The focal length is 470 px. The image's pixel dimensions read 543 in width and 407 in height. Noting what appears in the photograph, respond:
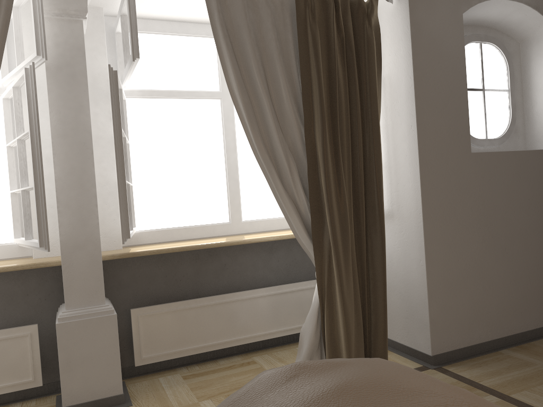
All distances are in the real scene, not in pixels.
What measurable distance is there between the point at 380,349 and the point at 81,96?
217 cm

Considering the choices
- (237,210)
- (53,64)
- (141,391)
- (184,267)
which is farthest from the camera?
(237,210)

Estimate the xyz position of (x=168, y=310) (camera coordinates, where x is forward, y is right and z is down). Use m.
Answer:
(2.94, -0.64, 0.67)

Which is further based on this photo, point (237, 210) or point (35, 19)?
point (237, 210)

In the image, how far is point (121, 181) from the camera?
2.40m

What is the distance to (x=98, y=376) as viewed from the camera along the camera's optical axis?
249 cm

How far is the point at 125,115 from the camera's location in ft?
9.88

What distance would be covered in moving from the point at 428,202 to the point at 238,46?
4.61 feet

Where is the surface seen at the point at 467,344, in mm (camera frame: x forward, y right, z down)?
(2881, 1204, 866)

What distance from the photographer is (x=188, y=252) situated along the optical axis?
3.11 meters

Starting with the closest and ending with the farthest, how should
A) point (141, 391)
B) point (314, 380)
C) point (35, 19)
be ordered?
1. point (314, 380)
2. point (35, 19)
3. point (141, 391)

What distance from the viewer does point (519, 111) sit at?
3.42 m

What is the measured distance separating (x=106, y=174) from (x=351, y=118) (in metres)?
1.53

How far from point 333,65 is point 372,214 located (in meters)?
0.87

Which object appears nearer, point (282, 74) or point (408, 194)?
point (282, 74)

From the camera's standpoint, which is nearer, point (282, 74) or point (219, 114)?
point (282, 74)

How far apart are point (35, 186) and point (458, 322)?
8.13 feet

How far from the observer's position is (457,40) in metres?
2.87

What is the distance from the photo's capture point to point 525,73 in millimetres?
3407

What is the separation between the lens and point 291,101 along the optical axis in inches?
102

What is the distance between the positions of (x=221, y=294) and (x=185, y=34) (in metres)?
1.79

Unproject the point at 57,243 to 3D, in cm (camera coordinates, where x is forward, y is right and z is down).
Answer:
(279, -127, 24)

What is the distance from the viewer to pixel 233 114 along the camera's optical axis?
335 centimetres
